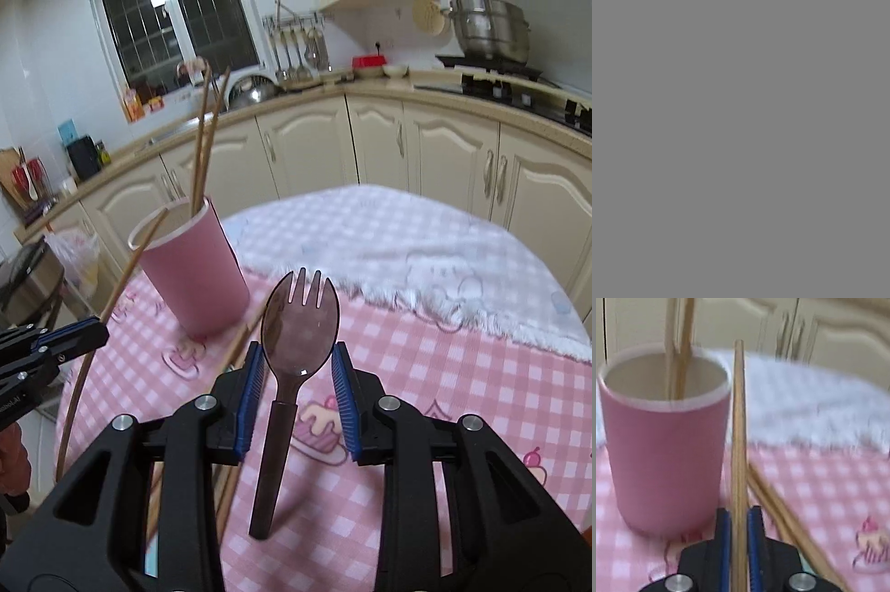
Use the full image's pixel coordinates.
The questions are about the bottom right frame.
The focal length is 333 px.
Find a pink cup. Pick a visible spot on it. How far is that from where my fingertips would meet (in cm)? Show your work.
Where the fingertips would meet: pixel (735, 521), depth: about 13.1 cm
Pink cup: pixel (664, 446), depth: about 17.6 cm
Ahead = object depth - fingertip depth = 17.6 - 13.1 = 4.5 cm
Right of the fingertips: about -3.8 cm
Down from the fingertips: about -2.8 cm
Total distance = sqrt(ahead^2 + right^2 + down^2) = sqrt(4.5^2 + (-3.8)^2 + (-2.8)^2) = 6.5 cm
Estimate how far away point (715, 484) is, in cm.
22.5
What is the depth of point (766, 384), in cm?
41.4
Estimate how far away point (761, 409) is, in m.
0.368
